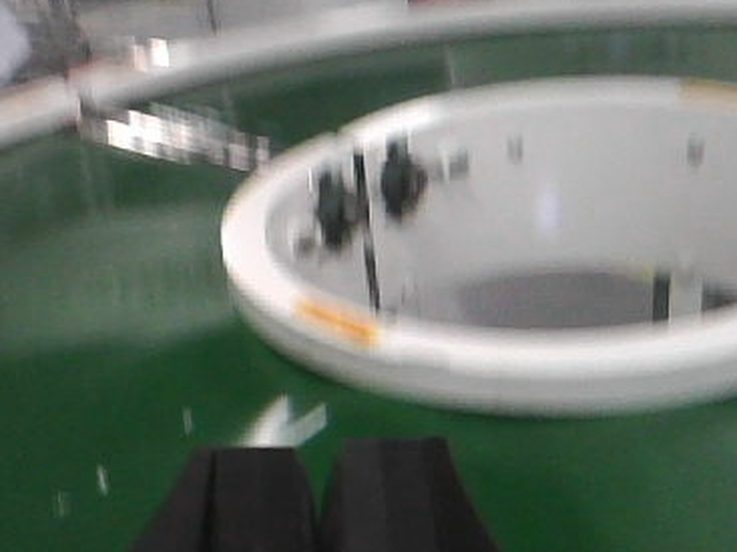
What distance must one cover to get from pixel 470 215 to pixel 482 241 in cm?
3.9

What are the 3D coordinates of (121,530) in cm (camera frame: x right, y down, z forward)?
(-14.9, 15.4, 59.6)

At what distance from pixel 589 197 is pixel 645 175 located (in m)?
0.069

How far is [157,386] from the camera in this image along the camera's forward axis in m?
0.736

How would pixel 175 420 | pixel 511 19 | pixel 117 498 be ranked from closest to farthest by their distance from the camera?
pixel 117 498, pixel 175 420, pixel 511 19

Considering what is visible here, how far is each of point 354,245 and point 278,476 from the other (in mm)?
976

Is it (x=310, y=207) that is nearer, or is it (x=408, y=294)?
(x=310, y=207)

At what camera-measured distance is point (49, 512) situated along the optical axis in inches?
24.28

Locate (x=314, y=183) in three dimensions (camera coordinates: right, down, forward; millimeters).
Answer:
(-56, -96, 1021)

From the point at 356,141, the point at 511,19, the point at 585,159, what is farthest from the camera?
the point at 511,19

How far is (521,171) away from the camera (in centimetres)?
118.4

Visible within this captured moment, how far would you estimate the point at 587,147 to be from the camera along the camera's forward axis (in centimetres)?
116.8

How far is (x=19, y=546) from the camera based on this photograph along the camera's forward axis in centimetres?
59.0

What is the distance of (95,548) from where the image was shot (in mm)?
583

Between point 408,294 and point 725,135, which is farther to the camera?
point 408,294

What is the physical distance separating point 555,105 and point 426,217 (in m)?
0.196

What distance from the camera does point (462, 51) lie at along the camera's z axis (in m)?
1.536

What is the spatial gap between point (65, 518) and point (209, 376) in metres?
0.167

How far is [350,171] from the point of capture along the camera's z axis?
1061mm

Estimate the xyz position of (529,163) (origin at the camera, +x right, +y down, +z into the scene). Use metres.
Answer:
(0.190, -0.133, 1.181)

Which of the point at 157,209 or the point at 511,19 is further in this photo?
the point at 511,19

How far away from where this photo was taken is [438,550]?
0.320ft

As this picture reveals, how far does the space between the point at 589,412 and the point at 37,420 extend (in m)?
0.387
